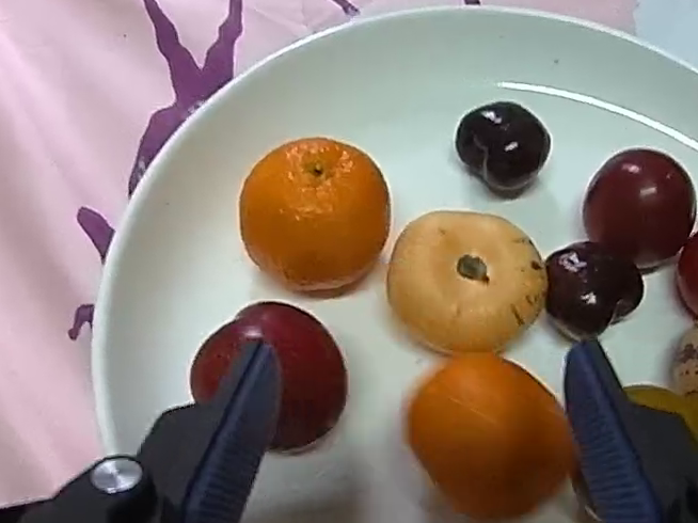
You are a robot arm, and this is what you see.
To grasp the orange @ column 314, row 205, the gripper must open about 4.4 centimetres.
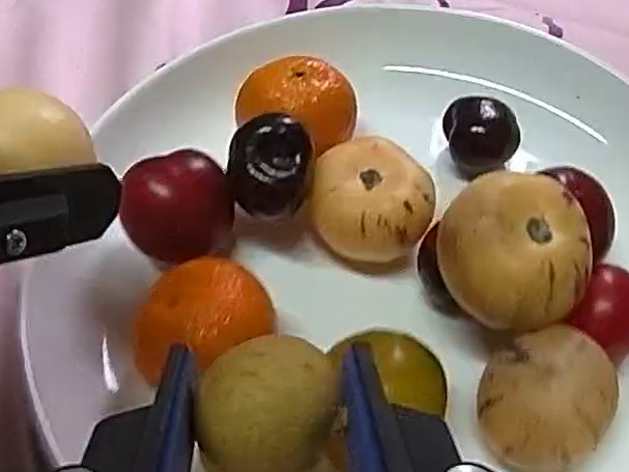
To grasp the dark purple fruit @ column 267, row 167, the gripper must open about 2.7 centimetres.
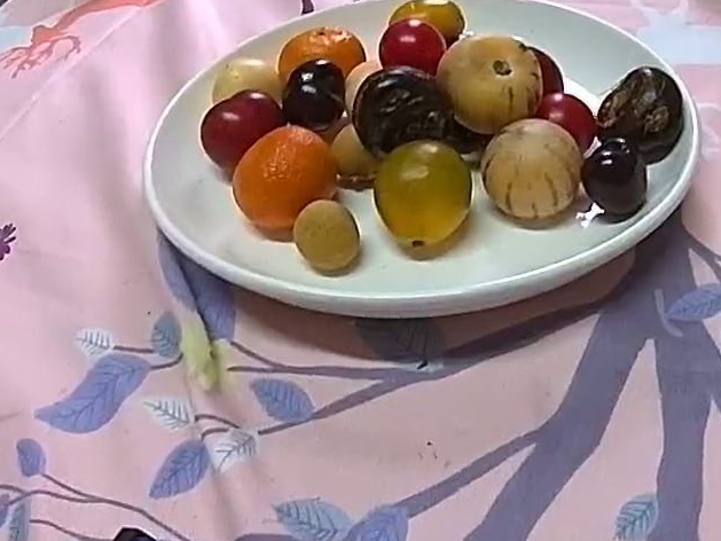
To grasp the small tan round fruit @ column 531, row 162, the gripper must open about 4.0 centimetres.
